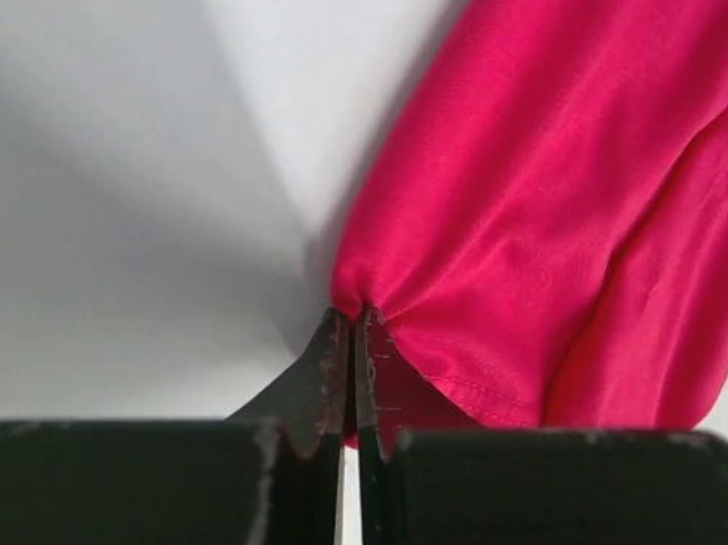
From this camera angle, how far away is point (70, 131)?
0.352 feet

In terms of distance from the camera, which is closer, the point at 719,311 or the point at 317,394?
the point at 317,394

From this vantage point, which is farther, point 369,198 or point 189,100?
point 369,198

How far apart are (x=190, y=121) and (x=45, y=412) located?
0.07m

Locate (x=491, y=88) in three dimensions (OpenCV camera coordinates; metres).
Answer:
(0.029, -0.043, 0.133)

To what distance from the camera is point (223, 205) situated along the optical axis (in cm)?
12.7

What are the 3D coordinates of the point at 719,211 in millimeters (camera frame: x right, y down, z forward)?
(119, -20, 194)

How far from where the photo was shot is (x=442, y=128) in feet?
0.44

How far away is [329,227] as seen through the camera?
0.14 metres

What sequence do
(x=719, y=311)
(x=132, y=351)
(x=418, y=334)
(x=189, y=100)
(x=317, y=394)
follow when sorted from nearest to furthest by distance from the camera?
(x=317, y=394)
(x=189, y=100)
(x=132, y=351)
(x=418, y=334)
(x=719, y=311)

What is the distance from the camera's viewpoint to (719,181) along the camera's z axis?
0.19 metres

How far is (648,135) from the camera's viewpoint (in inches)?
6.32

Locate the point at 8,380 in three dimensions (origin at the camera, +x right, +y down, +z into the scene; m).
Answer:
(-0.077, 0.023, 0.125)

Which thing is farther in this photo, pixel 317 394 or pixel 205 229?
pixel 205 229

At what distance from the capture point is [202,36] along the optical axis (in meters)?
0.11

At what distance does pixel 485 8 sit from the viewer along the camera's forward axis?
126mm

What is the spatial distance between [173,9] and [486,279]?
0.340 feet

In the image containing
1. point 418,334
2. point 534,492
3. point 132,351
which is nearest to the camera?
point 534,492

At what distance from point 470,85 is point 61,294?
0.10m

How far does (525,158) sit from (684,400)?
14.7cm

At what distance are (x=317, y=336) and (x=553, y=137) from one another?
3.04 inches

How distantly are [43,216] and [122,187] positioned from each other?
0.02 meters

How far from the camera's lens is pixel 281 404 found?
3.46 inches
